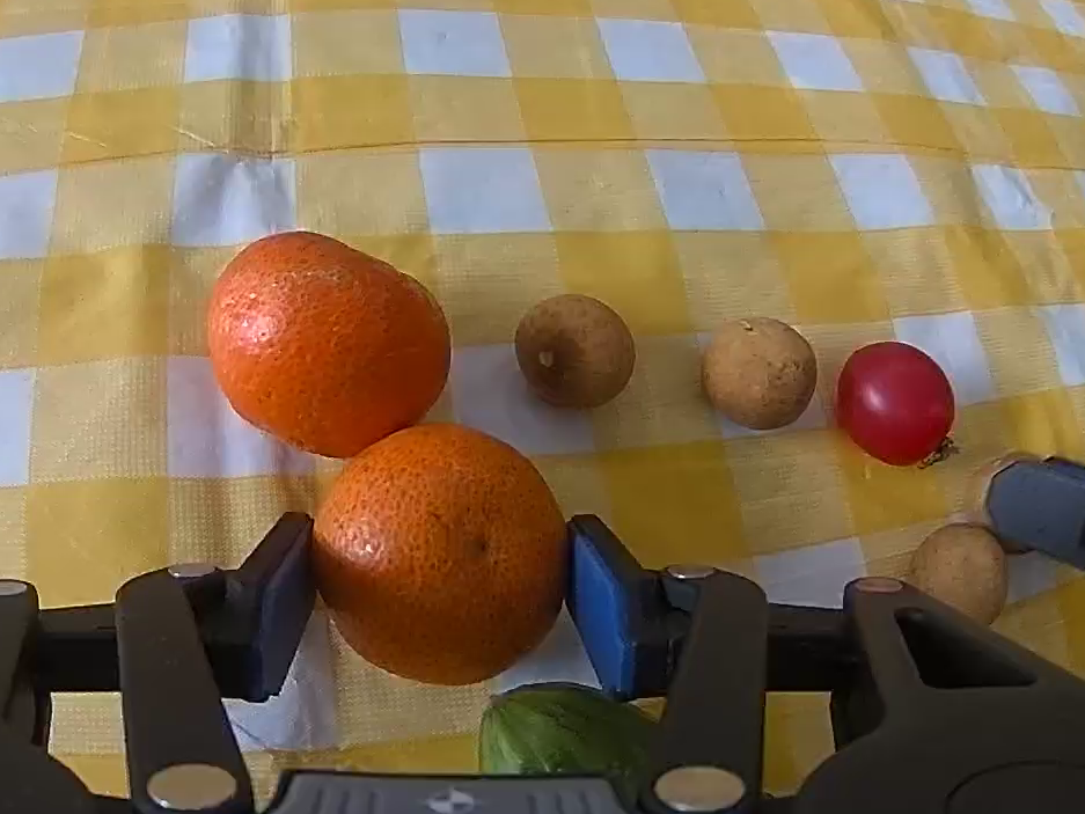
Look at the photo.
**Question:** Hey, quick one: is the large orange at x=441, y=532 or the small brown fruit at x=576, y=354 the smaller object in real life?
**Answer:** small brown fruit

**Question:** How do I get the large orange at x=441, y=532 to the location of the small brown fruit at x=576, y=354? Answer in camera directions: left/right, up/down, forward/back. Measure in mm. Count right and down and forward as positive.
**Answer:** [28, -26, 50]

